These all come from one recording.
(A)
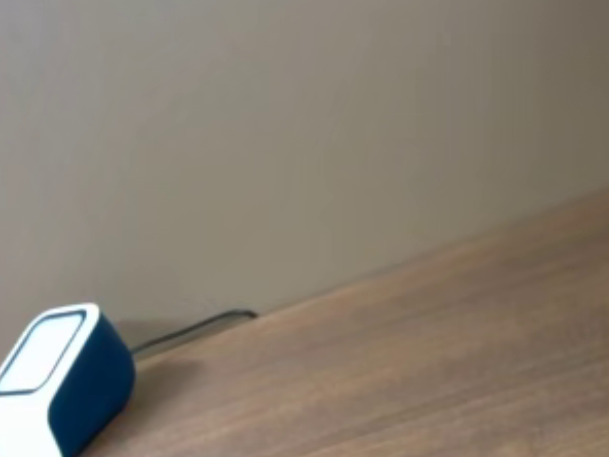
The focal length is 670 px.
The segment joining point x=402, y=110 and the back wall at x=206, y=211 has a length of 8 inches.
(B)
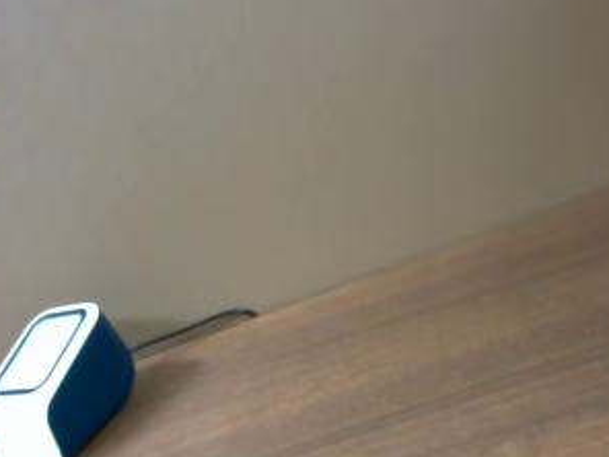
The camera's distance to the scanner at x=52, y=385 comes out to 21 inches.
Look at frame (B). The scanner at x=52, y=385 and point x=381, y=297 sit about 11 inches from each other.
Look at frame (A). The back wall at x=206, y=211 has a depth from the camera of 24 inches.
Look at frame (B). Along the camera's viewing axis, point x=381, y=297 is 23 inches out.
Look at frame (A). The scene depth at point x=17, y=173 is 24 inches.
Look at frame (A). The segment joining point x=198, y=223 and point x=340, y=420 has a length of 10 inches.
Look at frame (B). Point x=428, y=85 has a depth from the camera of 23 inches.
